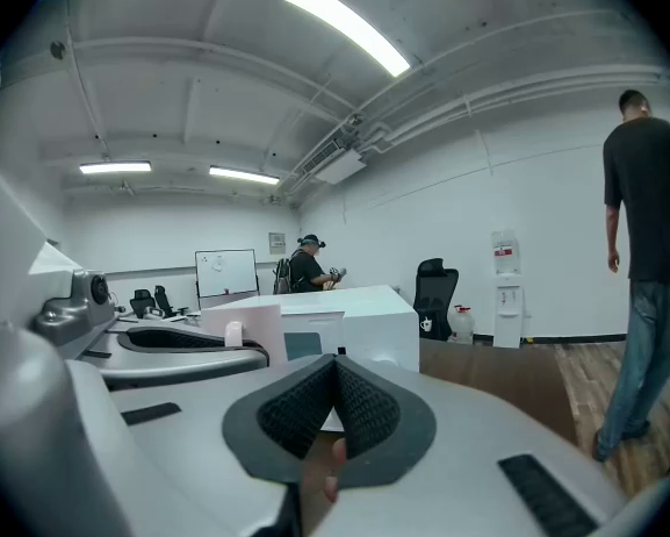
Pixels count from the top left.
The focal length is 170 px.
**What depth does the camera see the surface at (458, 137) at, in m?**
1.73 metres

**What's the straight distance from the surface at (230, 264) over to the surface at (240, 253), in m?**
0.31 metres

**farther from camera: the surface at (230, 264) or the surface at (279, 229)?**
The surface at (279, 229)

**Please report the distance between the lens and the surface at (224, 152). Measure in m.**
2.45 metres

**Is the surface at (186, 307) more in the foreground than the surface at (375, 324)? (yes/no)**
No

